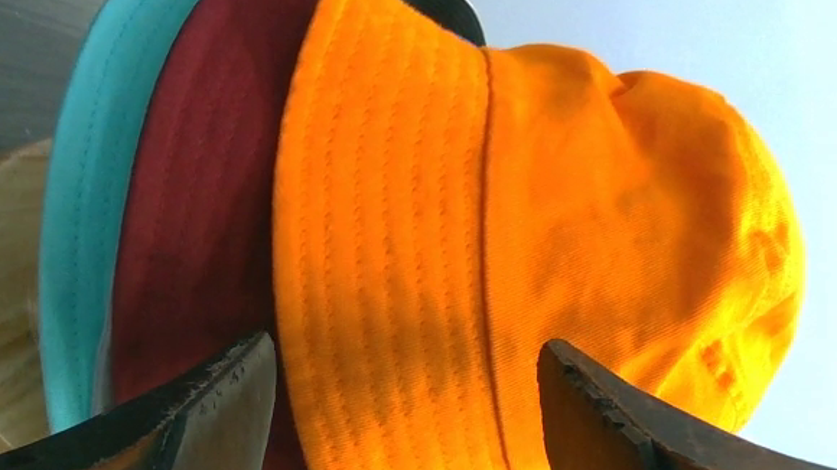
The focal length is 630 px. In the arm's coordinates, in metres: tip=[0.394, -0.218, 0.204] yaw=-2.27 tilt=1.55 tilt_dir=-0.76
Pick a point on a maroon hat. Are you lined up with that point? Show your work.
Maroon hat: pixel (194, 265)
Going straight down, the gripper lands at: (343, 358)
Error right in the image ~ -0.027 m
Error up in the image ~ 0.017 m
Image right, in the arm's axes = (cos(yaw), sin(yaw)) = (cos(-2.27), sin(-2.27)) = (-0.644, -0.765)
Image up, in the arm's axes = (-sin(yaw), cos(yaw)) = (0.765, -0.644)
Move = error right * image right + error up * image up = -0.027 * (-0.644, -0.765) + 0.017 * (0.765, -0.644) = (0.030, 0.010) m
Target = tip + move = (0.394, -0.218) + (0.030, 0.010) = (0.424, -0.208) m
Distance to move = sqrt(0.030**2 + 0.010**2) = 0.032 m
Lined up (within 0.02 m)? 0.032 >= 0.02, so no
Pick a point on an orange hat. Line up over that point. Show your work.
Orange hat: pixel (528, 198)
Going straight down, the gripper lands at: (343, 358)
Error right in the image ~ 0.003 m
Error up in the image ~ 0.040 m
Image right, in the arm's axes = (cos(yaw), sin(yaw)) = (cos(-2.27), sin(-2.27)) = (-0.644, -0.765)
Image up, in the arm's axes = (-sin(yaw), cos(yaw)) = (0.765, -0.644)
Move = error right * image right + error up * image up = 0.003 * (-0.644, -0.765) + 0.040 * (0.765, -0.644) = (0.029, -0.028) m
Target = tip + move = (0.394, -0.218) + (0.029, -0.028) = (0.423, -0.246) m
Distance to move = sqrt(0.029**2 + (-0.028)**2) = 0.040 m
Lined up before the move (within 0.02 m)? 0.040 >= 0.02, so no
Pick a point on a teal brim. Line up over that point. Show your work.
Teal brim: pixel (146, 9)
Going straight down, the gripper lands at: (343, 358)
Error right in the image ~ -0.065 m
Error up in the image ~ 0.067 m
Image right, in the arm's axes = (cos(yaw), sin(yaw)) = (cos(-2.27), sin(-2.27)) = (-0.644, -0.765)
Image up, in the arm's axes = (-sin(yaw), cos(yaw)) = (0.765, -0.644)
Move = error right * image right + error up * image up = -0.065 * (-0.644, -0.765) + 0.067 * (0.765, -0.644) = (0.093, 0.007) m
Target = tip + move = (0.394, -0.218) + (0.093, 0.007) = (0.487, -0.211) m
Distance to move = sqrt(0.093**2 + 0.007**2) = 0.093 m
Lined up before the move (within 0.02 m)? 0.093 >= 0.02, so no
